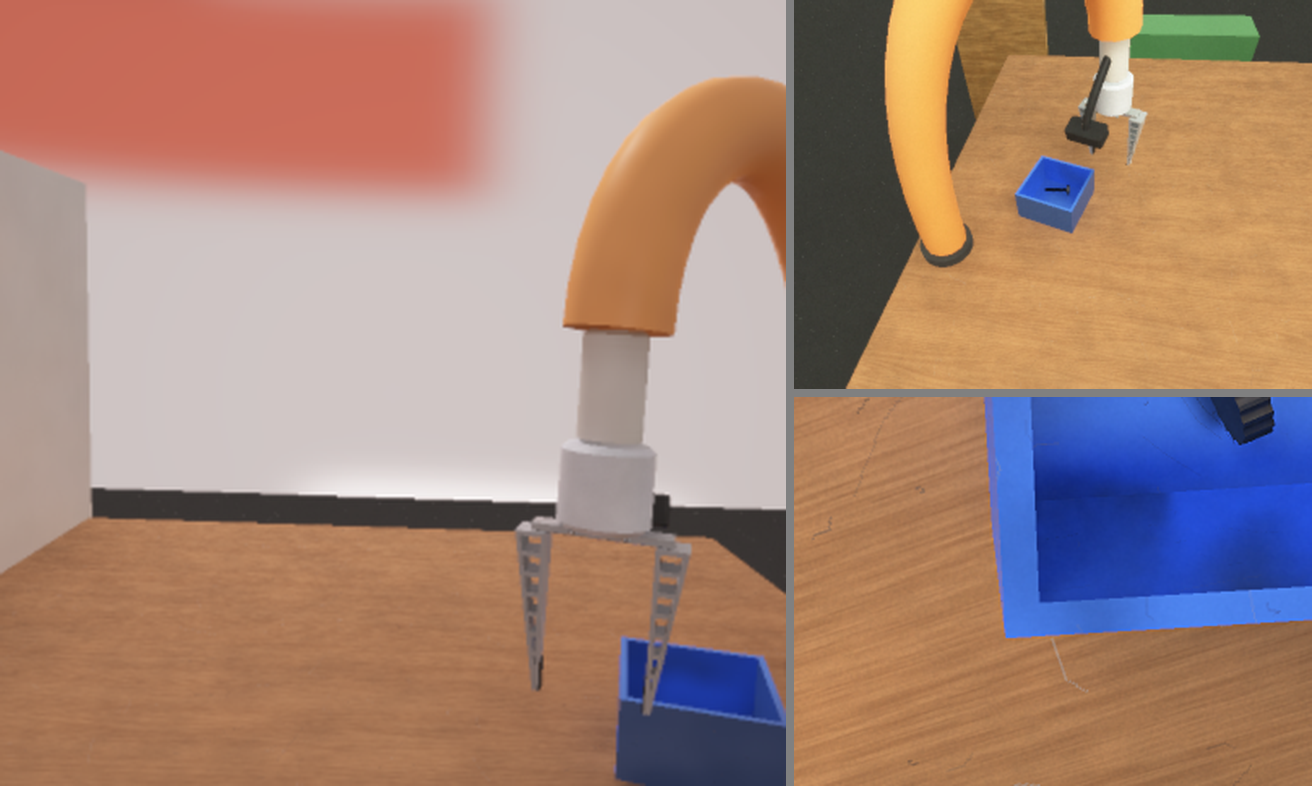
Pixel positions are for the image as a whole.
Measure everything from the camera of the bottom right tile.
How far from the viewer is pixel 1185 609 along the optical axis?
12.2 centimetres

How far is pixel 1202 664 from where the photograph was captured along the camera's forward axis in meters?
0.19

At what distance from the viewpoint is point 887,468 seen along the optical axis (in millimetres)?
172

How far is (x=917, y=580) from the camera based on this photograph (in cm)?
18.0

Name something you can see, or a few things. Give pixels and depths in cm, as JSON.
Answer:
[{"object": "bin", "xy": [1143, 418], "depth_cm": 17.1}]

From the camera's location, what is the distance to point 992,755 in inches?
7.69

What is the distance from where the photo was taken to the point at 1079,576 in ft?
0.43

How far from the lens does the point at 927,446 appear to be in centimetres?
17.1
